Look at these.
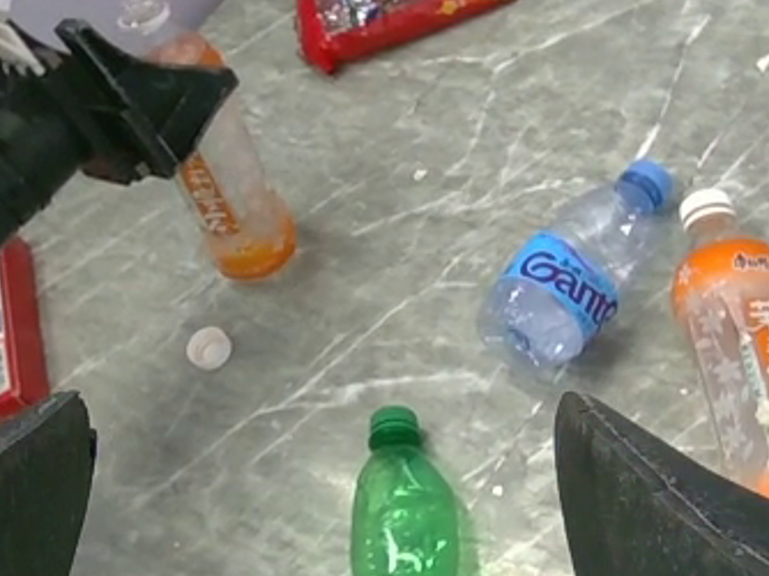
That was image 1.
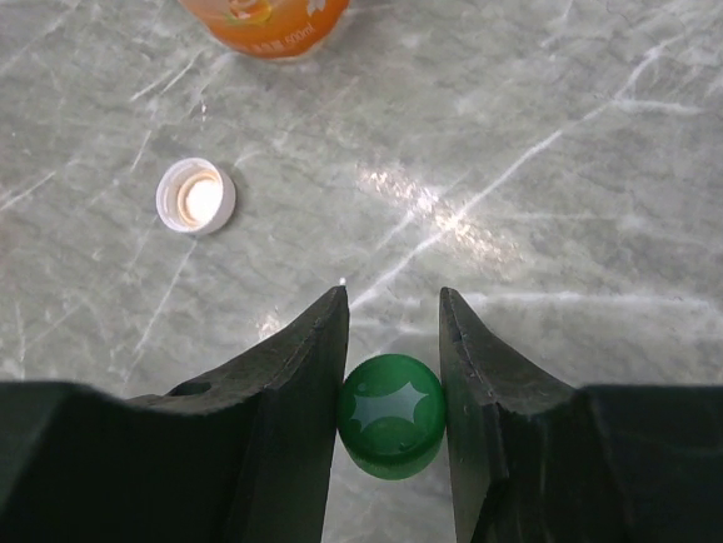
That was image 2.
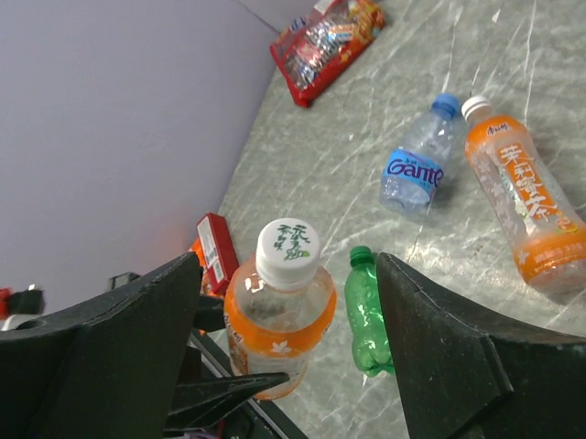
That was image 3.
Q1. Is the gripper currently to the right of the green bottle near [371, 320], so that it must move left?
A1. No

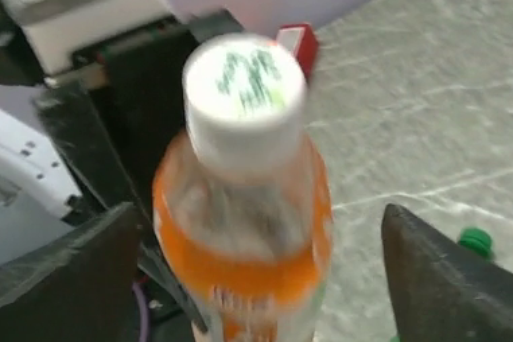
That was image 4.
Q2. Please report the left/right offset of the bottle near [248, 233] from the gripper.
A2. 3 millimetres left

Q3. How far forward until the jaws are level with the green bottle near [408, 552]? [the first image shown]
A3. About 123 millimetres

